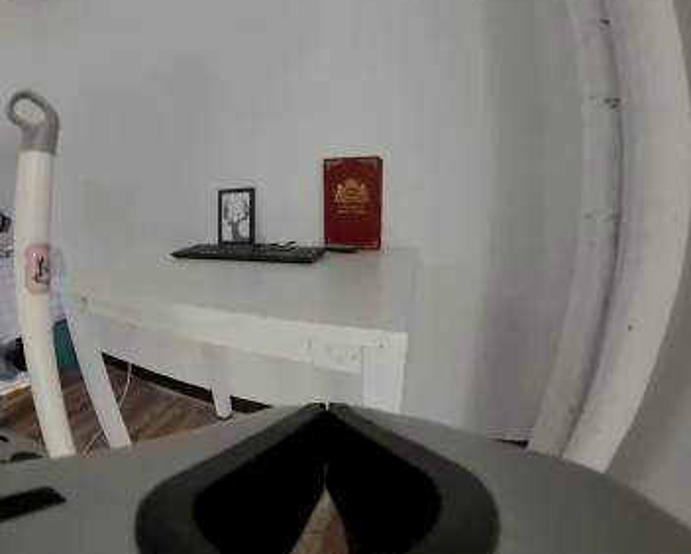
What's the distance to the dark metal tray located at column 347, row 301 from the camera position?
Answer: This photo doesn't show any dark metal tray.
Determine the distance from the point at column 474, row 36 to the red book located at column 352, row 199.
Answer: 608 mm
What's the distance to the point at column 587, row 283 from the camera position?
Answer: 473 mm
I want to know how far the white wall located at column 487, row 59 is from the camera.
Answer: 682 mm
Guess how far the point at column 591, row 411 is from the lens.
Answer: 394 mm
